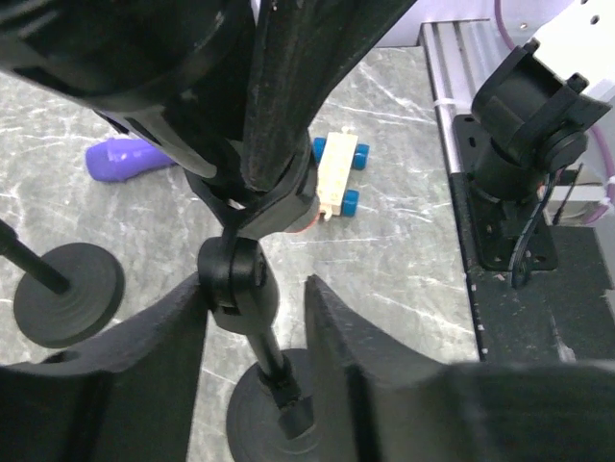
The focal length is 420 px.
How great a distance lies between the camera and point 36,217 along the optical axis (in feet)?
1.49

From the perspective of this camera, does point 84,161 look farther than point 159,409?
Yes

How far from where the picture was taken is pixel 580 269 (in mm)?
404

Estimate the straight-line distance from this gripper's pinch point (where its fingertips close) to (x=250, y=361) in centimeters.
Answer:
24.3

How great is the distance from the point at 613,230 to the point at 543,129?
0.17 metres

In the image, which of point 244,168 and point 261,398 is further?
point 261,398

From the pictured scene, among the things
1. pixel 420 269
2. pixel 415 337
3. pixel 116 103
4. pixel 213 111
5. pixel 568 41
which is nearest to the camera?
pixel 116 103

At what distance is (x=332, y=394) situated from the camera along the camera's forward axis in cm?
7.4

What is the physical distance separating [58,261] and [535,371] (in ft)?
1.51

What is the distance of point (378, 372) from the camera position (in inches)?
2.58

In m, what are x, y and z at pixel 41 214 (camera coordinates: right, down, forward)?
(-0.309, -0.020, 0.456)

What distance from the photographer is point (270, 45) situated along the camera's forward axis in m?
0.07

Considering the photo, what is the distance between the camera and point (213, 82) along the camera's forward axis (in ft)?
0.25

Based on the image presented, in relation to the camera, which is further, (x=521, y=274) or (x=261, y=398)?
(x=521, y=274)

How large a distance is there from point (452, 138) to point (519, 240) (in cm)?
15.1

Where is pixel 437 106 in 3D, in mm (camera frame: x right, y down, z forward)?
(159, -154, 526)

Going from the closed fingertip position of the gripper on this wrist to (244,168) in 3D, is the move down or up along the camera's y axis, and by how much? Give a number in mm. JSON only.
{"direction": "up", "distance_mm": 32}

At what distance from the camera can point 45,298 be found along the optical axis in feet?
1.25

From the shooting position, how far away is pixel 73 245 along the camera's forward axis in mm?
415

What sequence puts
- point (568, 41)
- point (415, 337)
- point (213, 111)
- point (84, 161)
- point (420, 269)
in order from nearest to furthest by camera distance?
point (213, 111)
point (568, 41)
point (415, 337)
point (420, 269)
point (84, 161)

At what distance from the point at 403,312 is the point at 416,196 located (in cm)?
13.3

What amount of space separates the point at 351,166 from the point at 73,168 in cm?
33.8

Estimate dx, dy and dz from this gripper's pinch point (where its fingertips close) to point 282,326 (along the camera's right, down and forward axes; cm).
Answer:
(-0.5, 7.0, 23.6)

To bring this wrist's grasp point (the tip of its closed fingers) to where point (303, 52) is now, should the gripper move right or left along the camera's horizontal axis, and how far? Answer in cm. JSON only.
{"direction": "right", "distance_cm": 1.8}

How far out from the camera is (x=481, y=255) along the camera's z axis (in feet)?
1.34

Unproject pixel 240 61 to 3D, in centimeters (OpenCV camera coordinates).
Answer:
(-1.3, -3.2, 7.7)

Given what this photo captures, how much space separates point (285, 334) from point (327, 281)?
0.07m
